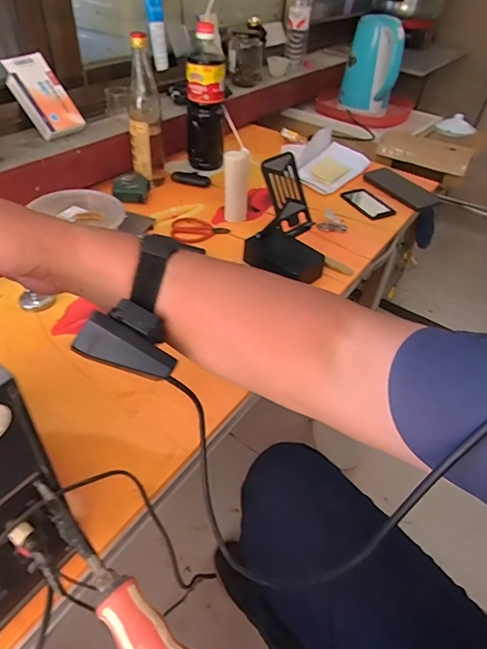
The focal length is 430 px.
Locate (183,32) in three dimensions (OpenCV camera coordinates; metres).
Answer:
(-0.146, -0.707, 1.032)

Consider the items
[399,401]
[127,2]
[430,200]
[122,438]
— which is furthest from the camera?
[127,2]

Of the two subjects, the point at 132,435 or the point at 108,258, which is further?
the point at 132,435

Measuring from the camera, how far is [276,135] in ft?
3.553

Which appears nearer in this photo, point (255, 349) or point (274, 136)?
point (255, 349)

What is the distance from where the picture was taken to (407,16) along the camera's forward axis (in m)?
1.626

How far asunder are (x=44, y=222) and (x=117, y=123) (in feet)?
2.259

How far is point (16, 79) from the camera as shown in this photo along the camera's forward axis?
73.0 centimetres

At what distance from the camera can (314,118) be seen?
130.8cm

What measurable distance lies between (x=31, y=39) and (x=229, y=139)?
1.330 feet

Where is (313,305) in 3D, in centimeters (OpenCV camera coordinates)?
(4.9, -1.3, 29.6)

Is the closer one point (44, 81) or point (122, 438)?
point (122, 438)

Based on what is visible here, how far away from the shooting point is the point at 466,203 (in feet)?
5.825

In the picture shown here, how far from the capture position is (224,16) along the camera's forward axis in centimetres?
122.8

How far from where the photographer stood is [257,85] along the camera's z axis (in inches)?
45.28

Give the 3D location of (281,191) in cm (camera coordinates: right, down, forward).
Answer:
(5.5, -19.5, 62.4)

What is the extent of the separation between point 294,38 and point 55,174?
0.910 meters

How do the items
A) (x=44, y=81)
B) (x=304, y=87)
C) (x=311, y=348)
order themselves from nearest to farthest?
(x=311, y=348)
(x=44, y=81)
(x=304, y=87)

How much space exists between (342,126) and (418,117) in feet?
0.698

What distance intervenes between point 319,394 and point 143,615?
16.6 cm

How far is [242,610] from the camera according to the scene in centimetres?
77.7

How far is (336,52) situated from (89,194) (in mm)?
1129

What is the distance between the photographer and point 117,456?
0.442 metres
